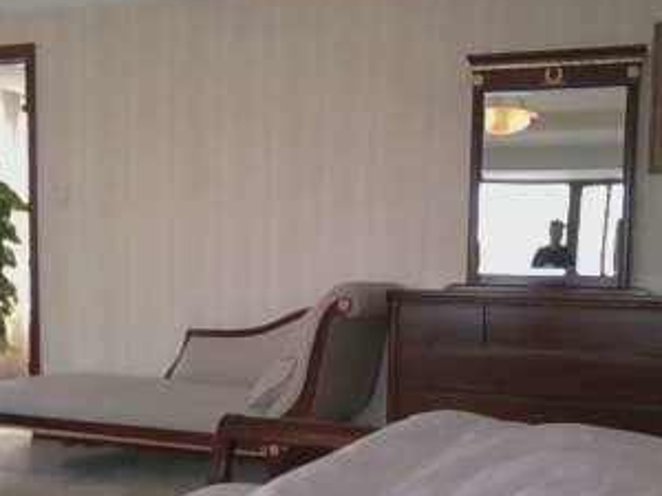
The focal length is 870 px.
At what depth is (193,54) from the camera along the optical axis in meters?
4.236

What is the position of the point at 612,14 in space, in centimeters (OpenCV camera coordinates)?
(112.6, -92.4, 355.8)

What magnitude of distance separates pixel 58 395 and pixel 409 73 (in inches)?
79.39

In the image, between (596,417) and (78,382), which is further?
(78,382)

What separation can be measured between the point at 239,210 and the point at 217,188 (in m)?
0.153

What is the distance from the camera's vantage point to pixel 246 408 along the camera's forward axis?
3366 mm

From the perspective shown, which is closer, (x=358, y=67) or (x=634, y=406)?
(x=634, y=406)

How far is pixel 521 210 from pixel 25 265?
9.517 ft

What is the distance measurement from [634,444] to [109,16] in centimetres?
356.8

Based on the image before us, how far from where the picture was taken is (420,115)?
12.570 ft

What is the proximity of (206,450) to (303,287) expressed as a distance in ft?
2.989

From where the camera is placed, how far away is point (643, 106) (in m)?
3.491

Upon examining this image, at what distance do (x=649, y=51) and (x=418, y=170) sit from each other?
104.1 cm

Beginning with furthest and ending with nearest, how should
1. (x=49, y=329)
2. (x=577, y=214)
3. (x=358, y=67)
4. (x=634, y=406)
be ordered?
(x=49, y=329), (x=358, y=67), (x=577, y=214), (x=634, y=406)

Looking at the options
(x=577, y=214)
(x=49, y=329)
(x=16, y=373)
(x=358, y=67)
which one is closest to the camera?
(x=577, y=214)

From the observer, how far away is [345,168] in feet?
12.959

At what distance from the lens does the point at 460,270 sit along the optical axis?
374.4 cm

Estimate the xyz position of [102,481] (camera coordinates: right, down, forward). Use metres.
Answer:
(-0.945, 0.971, 3.582)

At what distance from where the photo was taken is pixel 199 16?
13.884 feet

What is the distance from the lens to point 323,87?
3998 mm

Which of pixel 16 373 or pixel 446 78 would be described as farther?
pixel 16 373

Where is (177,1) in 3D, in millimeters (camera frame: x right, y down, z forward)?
(-698, -1124, 4273)

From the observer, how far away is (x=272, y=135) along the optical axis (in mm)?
4080
